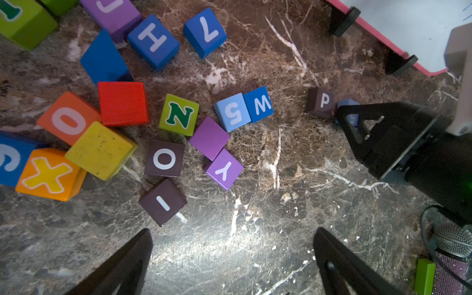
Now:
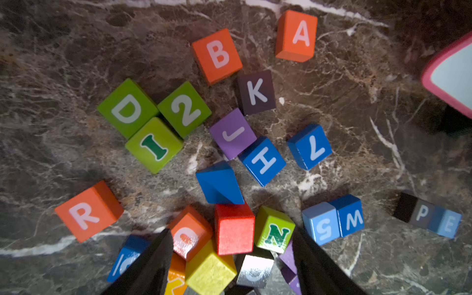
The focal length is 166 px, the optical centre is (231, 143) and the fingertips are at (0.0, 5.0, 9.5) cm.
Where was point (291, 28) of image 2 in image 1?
out of view
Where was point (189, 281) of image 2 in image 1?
[68, 155]
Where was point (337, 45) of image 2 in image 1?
out of view
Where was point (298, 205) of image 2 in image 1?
[209, 99]
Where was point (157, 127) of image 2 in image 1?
out of view
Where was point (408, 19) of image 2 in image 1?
out of view
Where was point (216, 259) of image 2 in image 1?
[102, 129]
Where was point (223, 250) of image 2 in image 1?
[108, 120]
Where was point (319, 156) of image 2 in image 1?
[213, 38]
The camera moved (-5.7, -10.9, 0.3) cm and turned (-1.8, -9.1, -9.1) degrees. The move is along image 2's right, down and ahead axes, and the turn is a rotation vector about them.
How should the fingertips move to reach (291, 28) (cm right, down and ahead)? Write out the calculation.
In image 1: out of view, so can't triangulate
Estimated depth ~ 13.5 cm
Right of the camera ~ 4.9 cm
Down from the camera ~ -8.8 cm
Offset = (right, down, depth) - fingertips = (4.9, -8.8, 13.5) - (0.0, 5.0, 9.5) = (4.9, -13.8, 4.0) cm
If I closed now, would that point be between the fingertips? no
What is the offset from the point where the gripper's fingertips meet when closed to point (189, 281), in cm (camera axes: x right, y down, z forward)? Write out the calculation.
In image 1: (68, 155)
Lens distortion: small
With the camera's turn undone = (68, 155) rotated by (1.8, 9.1, 9.1) degrees = (114, 128)
Shift in y = 128 - 281 = -153 px
Pixels from centre = 128 - 143 = -15 px
Depth = (focal length * move down - pixels from centre * move ahead) / shift = (166 * (-10.9) - (-15) * 0.3) / (-153) = (-1809.4 - (-4.5)) / (-153) = -1804.9 / (-153) = 11.8 cm
Right of the camera ~ -3.0 cm
Down from the camera ~ 9.3 cm
Offset = (right, down, depth) - fingertips = (-3.0, 9.3, 11.8) - (0.0, 5.0, 9.5) = (-3.0, 4.3, 2.3) cm
If I closed now, would that point be between the fingertips? no
